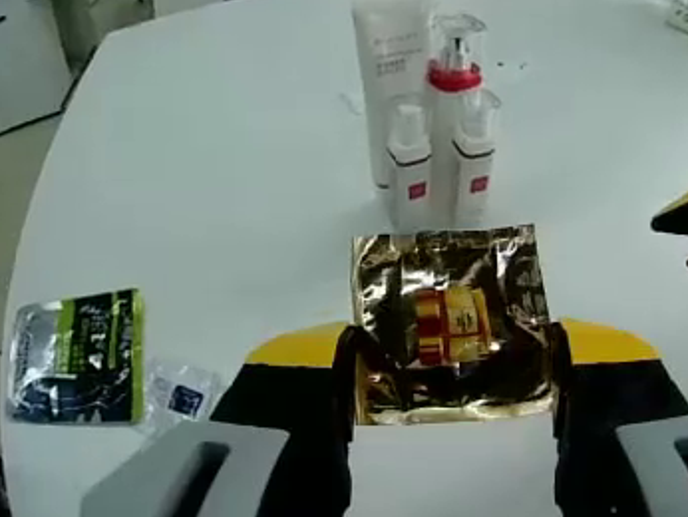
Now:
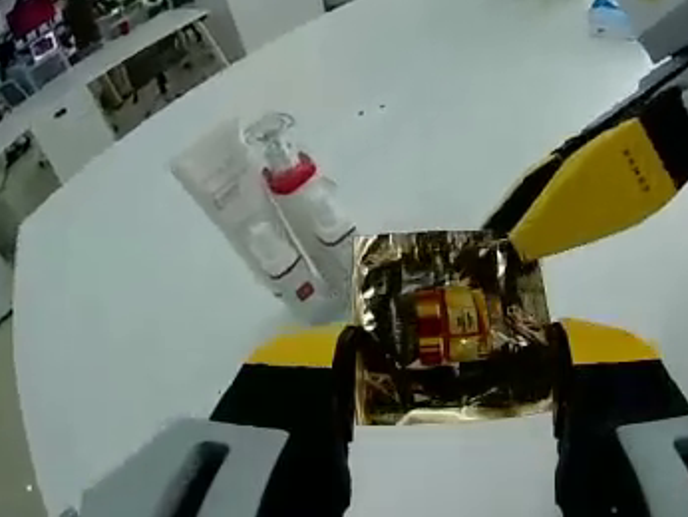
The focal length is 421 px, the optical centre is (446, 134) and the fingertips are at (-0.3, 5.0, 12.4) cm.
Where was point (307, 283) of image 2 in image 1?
[423, 184]
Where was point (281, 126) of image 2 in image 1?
[469, 28]
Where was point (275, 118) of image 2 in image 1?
[468, 19]
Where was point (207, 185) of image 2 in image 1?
[378, 47]
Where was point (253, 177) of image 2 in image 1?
[422, 61]
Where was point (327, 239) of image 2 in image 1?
[465, 149]
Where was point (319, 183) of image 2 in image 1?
[481, 95]
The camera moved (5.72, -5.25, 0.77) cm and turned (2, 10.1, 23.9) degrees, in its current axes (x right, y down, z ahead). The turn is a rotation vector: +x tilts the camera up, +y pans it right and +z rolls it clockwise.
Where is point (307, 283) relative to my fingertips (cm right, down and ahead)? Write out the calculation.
Match in image 1: (423, 184)
Lens distortion: too large to triangulate
Depth by eye ≈ 30.1 cm
Right of the camera ≈ -10.9 cm
Down from the camera ≈ 11.6 cm
From the fingertips = (right, down, depth) − fingertips = (-10.9, 11.6, 30.1) − (-0.3, 5.0, 12.4) = (-10.6, 6.6, 17.7) cm
Between the fingers? no
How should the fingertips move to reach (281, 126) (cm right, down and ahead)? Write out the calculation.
Match in image 1: (469, 28)
Lens distortion: too large to triangulate
Depth by eye ≈ 29.9 cm
Right of the camera ≈ -12.4 cm
Down from the camera ≈ -0.6 cm
From the fingertips = (right, down, depth) − fingertips = (-12.4, -0.6, 29.9) − (-0.3, 5.0, 12.4) = (-12.1, -5.6, 17.5) cm
Between the fingers? no
